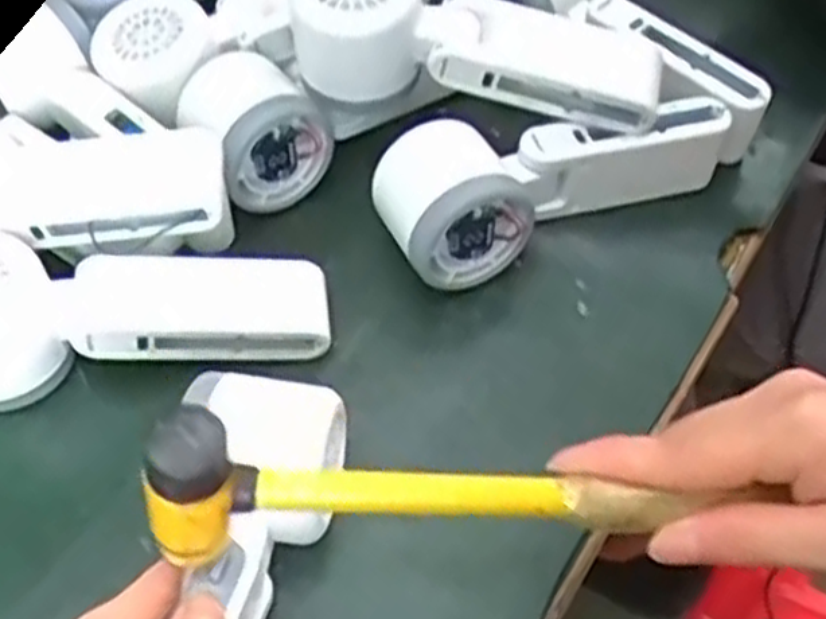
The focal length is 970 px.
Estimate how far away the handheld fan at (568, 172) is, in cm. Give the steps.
Edges: (396, 244), (721, 102)
Real size ~ 16.3 cm
Size in the image = sqrt((721 - 396)**2 + (244 - 102)**2) = 355 px
Depth = focal length * real size / size in the image = 970 * 16.3 / 355 = 44.5 cm
